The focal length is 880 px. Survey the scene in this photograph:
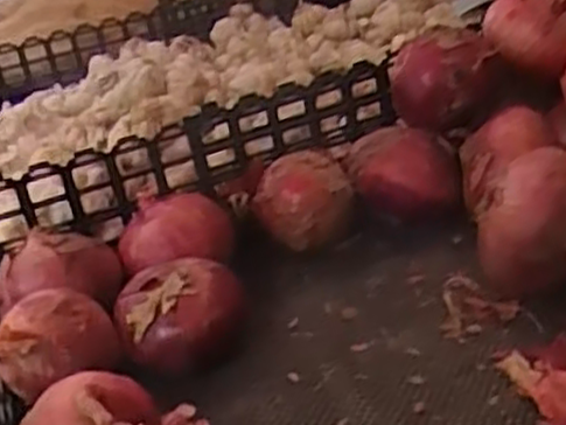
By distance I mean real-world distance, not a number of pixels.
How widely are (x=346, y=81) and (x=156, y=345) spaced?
1.074 feet

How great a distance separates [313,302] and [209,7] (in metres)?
0.780

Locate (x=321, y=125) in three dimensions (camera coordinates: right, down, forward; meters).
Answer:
(0.037, -0.083, 0.840)

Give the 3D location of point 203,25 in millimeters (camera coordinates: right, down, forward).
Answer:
(-125, -295, 1390)

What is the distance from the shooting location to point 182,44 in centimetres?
126.2

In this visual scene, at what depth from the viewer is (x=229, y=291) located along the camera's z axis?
67.0 cm

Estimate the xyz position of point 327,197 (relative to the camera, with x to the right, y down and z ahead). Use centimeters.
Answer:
(3.8, -1.3, 76.2)

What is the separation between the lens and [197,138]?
0.803 meters

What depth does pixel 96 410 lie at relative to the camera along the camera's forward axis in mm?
489

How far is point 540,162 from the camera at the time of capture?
2.337 feet

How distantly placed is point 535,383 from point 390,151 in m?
0.288

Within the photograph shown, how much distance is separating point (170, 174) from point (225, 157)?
0.053 m

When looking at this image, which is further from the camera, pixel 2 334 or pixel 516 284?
pixel 516 284

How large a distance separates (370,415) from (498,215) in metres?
0.225

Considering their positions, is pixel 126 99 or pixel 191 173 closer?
pixel 191 173

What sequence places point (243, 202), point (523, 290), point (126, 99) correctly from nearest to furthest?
1. point (523, 290)
2. point (243, 202)
3. point (126, 99)

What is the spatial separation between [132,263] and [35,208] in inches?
3.98

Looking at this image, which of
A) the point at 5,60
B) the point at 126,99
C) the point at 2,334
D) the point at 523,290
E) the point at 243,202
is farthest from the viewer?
the point at 5,60

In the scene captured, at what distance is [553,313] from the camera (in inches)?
24.89

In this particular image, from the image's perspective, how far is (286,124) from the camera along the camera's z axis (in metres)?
0.834

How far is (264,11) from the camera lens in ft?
4.610

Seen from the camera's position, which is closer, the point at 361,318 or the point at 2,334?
the point at 2,334

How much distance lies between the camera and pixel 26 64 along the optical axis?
1.326 meters
